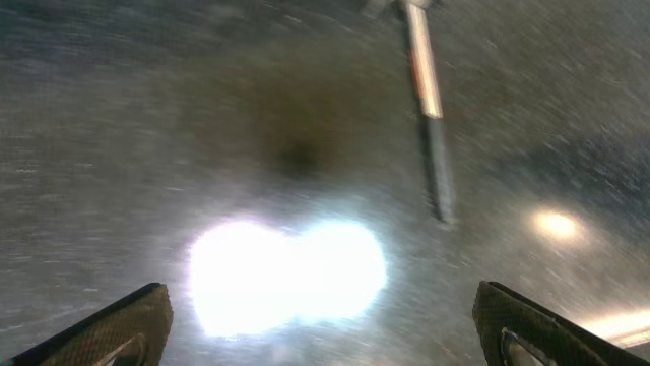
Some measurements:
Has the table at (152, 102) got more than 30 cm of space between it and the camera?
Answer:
No.
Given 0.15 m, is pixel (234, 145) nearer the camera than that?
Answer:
No.
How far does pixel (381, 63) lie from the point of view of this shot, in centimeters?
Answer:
Estimated at 24.8 cm.
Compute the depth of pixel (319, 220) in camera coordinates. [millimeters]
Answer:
About 251 mm from the camera.
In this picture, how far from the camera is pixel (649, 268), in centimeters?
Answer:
I'd say 27.3 cm.
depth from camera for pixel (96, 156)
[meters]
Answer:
Maybe 0.238 m.
